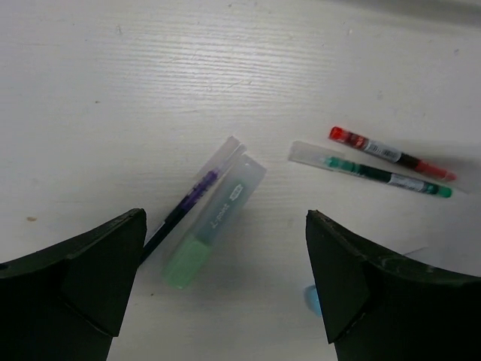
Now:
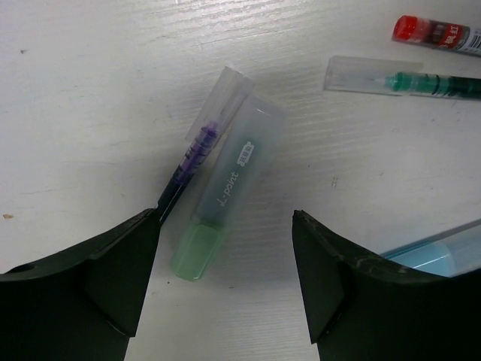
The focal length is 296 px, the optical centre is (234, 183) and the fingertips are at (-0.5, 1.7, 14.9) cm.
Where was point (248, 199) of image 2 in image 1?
[231, 227]
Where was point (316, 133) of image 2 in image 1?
[280, 187]
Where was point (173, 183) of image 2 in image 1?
[179, 208]
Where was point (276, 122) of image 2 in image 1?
[259, 174]
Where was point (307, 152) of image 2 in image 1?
[273, 199]
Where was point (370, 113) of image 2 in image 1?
[315, 178]
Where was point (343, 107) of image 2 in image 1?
[299, 173]
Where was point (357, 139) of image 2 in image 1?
[306, 195]
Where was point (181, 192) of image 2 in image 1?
[182, 217]
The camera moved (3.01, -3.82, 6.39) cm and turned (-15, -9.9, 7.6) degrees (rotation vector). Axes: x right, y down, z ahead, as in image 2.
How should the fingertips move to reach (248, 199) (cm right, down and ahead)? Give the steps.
Match in image 1: (231, 227)
Lens distortion: small
With the camera's turn undone = (231, 227) rotated by (15, 9.9, -7.6) degrees = (283, 146)
Parallax in y = 146 − 199 = -53 px
Pixels from centre = 146 − 183 = -37 px
Depth = (focal length × move down − pixels from centre × move ahead) ÷ parallax = (296 × (-3.82) − (-37) × 6.39) ÷ (-53) = (-1130.72 − (-236.43)) ÷ (-53) = -894.29 ÷ (-53) = 16.9 cm
Right of the camera = (x − centre x) × depth ÷ focal length = (248 − 234) × 16.9 ÷ 296 = 0.8 cm
Down from the camera = (y − centre y) × depth ÷ focal length = (199 − 183) × 16.9 ÷ 296 = 0.9 cm
Offset = (right, down, depth) − fingertips = (0.8, 0.9, 16.9) − (-0.5, 1.7, 14.9) = (1.3, -0.8, 2.0) cm
Would closing now pinch that exact spot? no
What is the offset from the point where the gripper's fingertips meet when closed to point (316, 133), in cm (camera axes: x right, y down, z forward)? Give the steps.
Match in image 1: (280, 187)
Lens distortion: small
With the camera's turn undone = (280, 187) rotated by (15, 9.9, -7.6) degrees = (332, 96)
Parallax in y = 96 − 133 = -37 px
Pixels from centre = 96 − 183 = -87 px
Depth = (focal length × move down − pixels from centre × move ahead) ÷ parallax = (296 × (-3.82) − (-87) × 6.39) ÷ (-37) = (-1130.72 − (-555.93)) ÷ (-37) = -574.79 ÷ (-37) = 15.5 cm
Right of the camera = (x − centre x) × depth ÷ focal length = (316 − 234) × 15.5 ÷ 296 = 4.3 cm
Down from the camera = (y − centre y) × depth ÷ focal length = (133 − 183) × 15.5 ÷ 296 = -2.6 cm
Offset = (right, down, depth) − fingertips = (4.3, -2.6, 15.5) − (-0.5, 1.7, 14.9) = (4.8, -4.3, 0.6) cm
Would closing now pinch that exact spot? no
